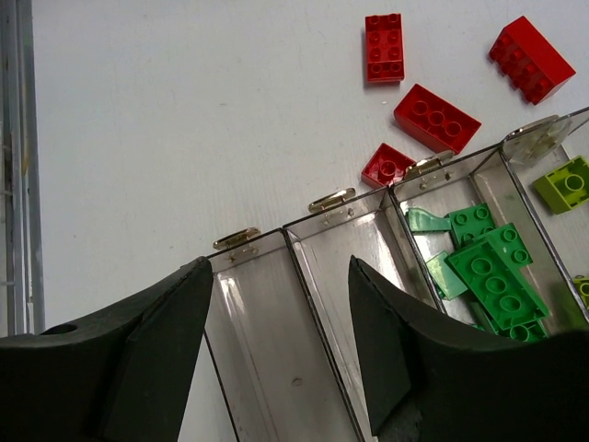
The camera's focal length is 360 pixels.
Q: If I widen the canvas only on the side opposite where the red lego at pixel column 537, row 69 lies relative to the gripper, do I extend the left or right edge?
A: left
Q: If the items were numbered upward starting from the bottom of the picture, which of the small green lego at pixel column 563, row 188 or the red lego at pixel column 537, row 69 gets the smaller number?
A: the small green lego
Q: With y growing downward, would a filter keeping objects whose y is smaller than the y of the red lego at pixel column 537, row 69 keep the small green lego at pixel column 563, row 188?
A: no
Q: To slide the red lego at pixel column 537, row 69 to the nearest side edge of the photo, which way should it move, left or right?
A: right
